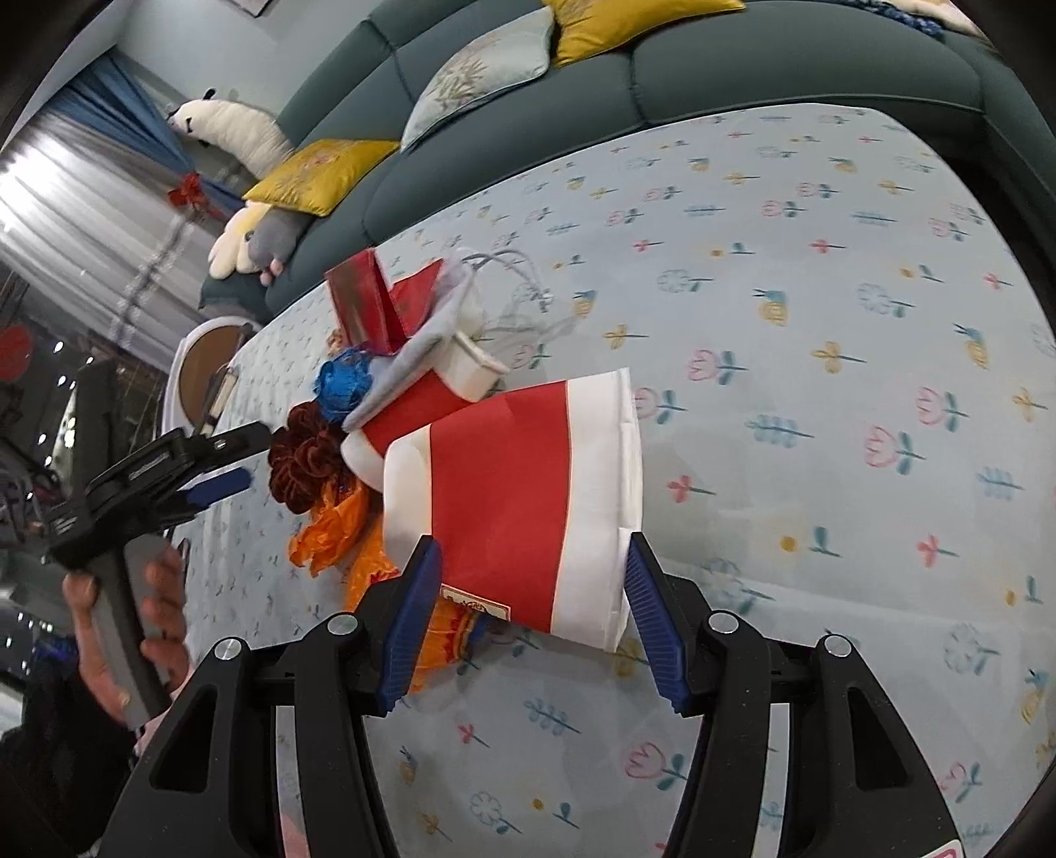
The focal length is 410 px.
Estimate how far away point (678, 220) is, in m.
0.194
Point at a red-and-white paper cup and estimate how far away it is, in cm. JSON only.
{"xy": [526, 484], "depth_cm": 13.2}
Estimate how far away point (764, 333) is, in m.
0.144
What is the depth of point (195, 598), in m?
0.407
